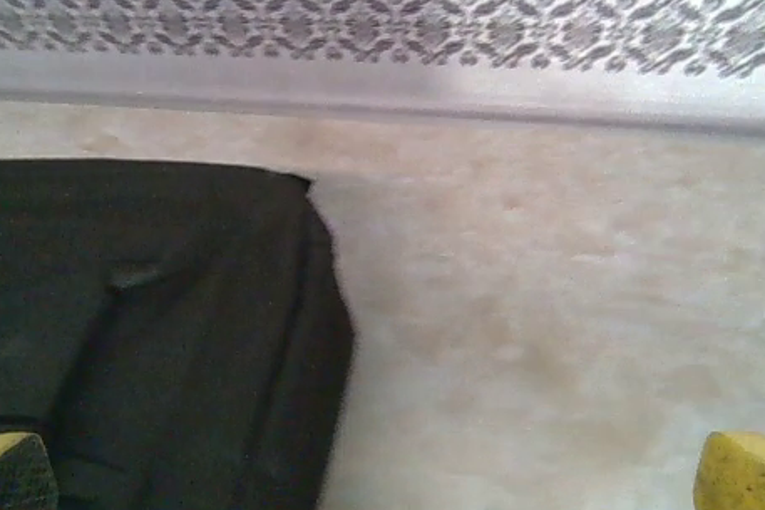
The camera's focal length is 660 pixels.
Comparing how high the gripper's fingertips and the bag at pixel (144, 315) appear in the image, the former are lower.
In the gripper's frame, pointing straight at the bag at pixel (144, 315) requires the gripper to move down.
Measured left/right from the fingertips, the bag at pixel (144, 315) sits 10.9 cm to the left.
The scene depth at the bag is 31.8 cm.
